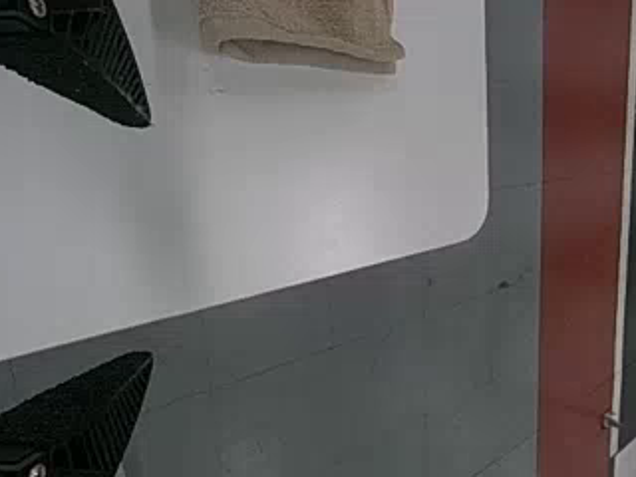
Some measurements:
- further back: pixel (416, 456) or pixel (44, 366): pixel (416, 456)
- deeper of pixel (10, 211) and pixel (499, 305): pixel (499, 305)
- farther from lens, pixel (191, 243) or pixel (617, 396): pixel (617, 396)
